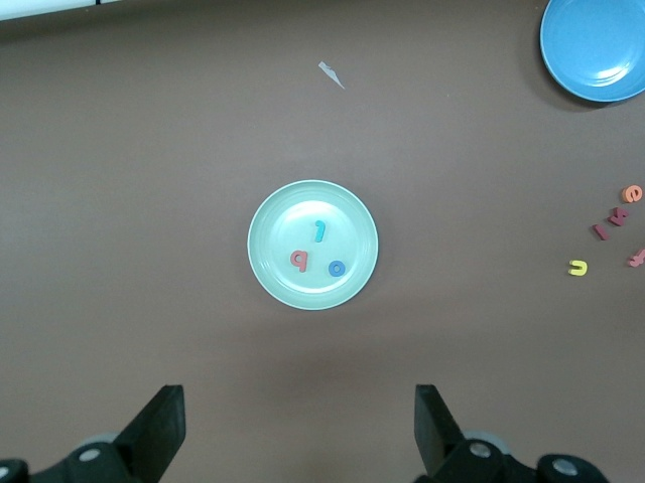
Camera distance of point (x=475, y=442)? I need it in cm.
10.8 cm.
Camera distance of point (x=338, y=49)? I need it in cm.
59.7 cm.
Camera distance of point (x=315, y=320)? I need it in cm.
62.4 cm.
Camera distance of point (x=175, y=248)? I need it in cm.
62.1 cm.
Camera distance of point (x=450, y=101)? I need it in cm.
59.9 cm.
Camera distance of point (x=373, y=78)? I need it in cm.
59.9 cm.
